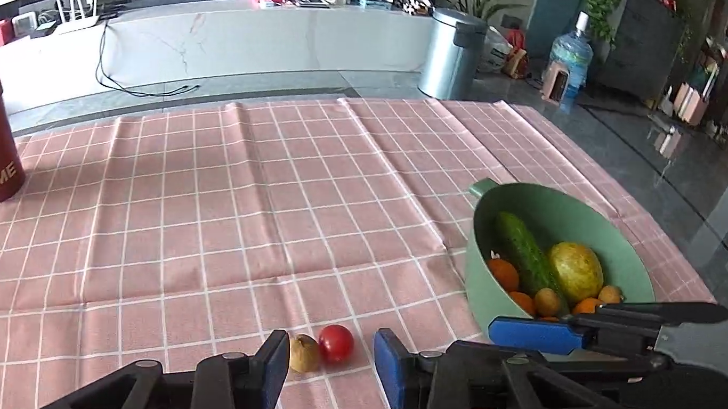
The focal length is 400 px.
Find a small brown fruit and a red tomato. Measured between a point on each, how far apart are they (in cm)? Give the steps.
Small brown fruit: at (303, 345), depth: about 27.8 cm
Red tomato: at (336, 341), depth: about 28.8 cm
Difference in the image plane: about 2.3 cm
Depth difference = 28.8 - 27.8 = 1.0 cm
Distance = sqrt(difference in the image plane^2 + depth difference^2) = sqrt(2.3^2 + 1.0^2) = 2.5 cm
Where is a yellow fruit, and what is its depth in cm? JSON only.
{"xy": [575, 264], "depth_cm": 32.5}
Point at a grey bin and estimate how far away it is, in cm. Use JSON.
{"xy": [457, 40], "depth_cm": 146.8}
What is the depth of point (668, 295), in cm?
39.3
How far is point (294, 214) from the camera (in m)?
0.410
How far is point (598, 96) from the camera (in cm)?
234.5
